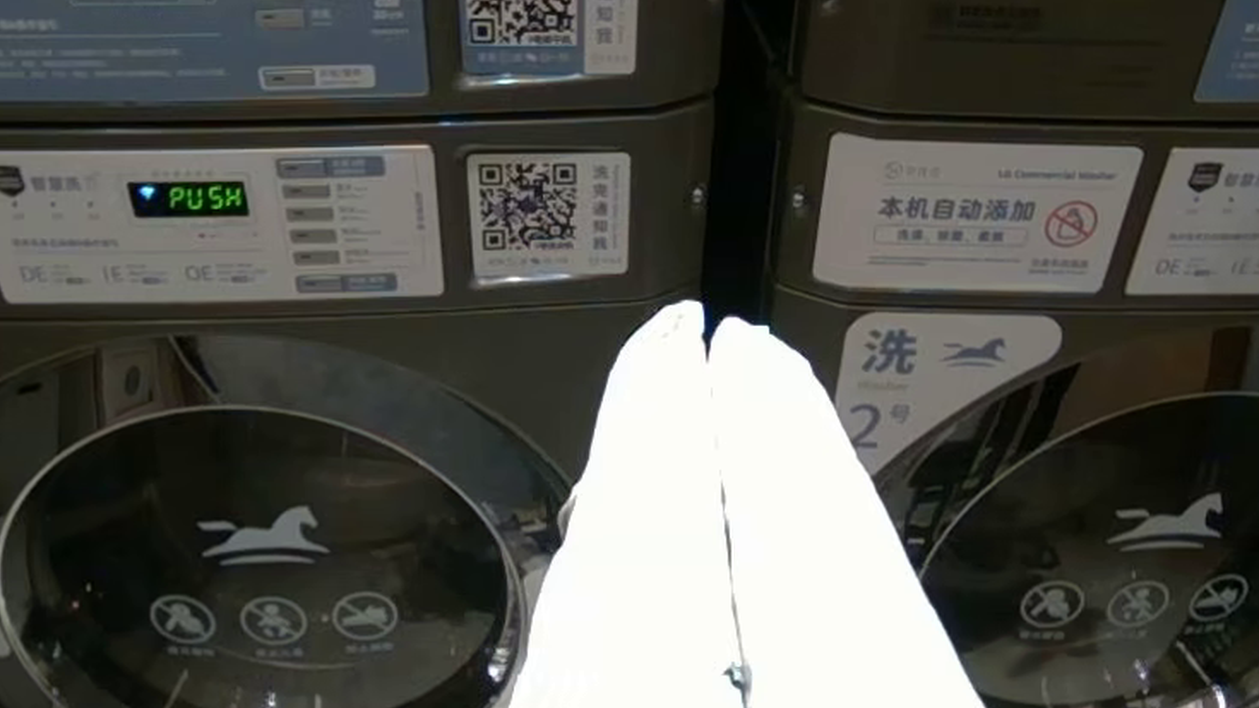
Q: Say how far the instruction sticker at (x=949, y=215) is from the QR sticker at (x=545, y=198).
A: 10.1 inches
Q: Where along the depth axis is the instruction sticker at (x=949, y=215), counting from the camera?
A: 28.2 inches
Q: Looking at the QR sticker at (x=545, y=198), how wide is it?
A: 3.8 inches
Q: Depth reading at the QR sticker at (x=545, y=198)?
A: 27.7 inches
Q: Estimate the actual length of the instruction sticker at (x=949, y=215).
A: 7.6 inches
